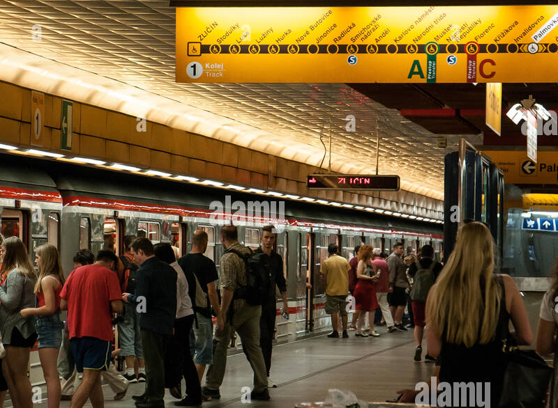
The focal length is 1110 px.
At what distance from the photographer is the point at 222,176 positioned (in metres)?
19.2

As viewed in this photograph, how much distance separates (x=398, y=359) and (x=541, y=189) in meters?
6.72

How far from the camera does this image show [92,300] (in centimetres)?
967

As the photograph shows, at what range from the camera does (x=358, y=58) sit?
7948 millimetres

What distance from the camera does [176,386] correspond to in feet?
38.8

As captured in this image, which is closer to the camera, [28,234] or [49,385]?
[49,385]

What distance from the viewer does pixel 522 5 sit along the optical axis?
775cm

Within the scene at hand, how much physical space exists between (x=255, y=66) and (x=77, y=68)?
5573mm

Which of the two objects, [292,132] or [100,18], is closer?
[100,18]

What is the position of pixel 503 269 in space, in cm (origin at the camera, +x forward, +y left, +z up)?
(1127, -227, -67)

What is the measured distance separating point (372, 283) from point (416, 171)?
6.44 metres

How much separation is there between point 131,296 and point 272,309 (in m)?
2.01

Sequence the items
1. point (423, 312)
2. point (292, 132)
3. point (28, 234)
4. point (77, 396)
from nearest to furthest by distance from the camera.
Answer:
1. point (77, 396)
2. point (28, 234)
3. point (423, 312)
4. point (292, 132)

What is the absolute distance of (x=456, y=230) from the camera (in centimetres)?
739

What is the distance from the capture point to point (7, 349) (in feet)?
31.1

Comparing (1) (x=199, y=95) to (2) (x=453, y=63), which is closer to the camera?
(2) (x=453, y=63)

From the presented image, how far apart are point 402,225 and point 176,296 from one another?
28.1 m

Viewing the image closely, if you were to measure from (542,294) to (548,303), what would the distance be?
6.22m

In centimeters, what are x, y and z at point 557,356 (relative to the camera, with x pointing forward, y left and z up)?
(540, -135, -74)

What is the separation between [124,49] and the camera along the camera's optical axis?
1164 centimetres

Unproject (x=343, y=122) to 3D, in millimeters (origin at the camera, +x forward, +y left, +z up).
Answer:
(18401, -1061, 1348)

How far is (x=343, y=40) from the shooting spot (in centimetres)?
795

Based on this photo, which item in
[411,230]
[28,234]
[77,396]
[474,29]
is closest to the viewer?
[474,29]
